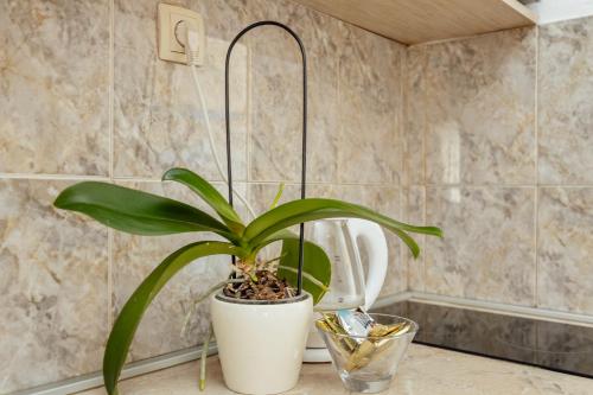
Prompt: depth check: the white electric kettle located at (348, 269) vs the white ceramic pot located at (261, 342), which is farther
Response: The white electric kettle

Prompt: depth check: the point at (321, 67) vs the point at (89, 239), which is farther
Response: The point at (321, 67)

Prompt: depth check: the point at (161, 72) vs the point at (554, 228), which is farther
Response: The point at (554, 228)

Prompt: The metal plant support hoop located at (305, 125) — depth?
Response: 1.16m

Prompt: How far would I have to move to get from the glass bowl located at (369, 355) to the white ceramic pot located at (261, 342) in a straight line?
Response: 0.14m

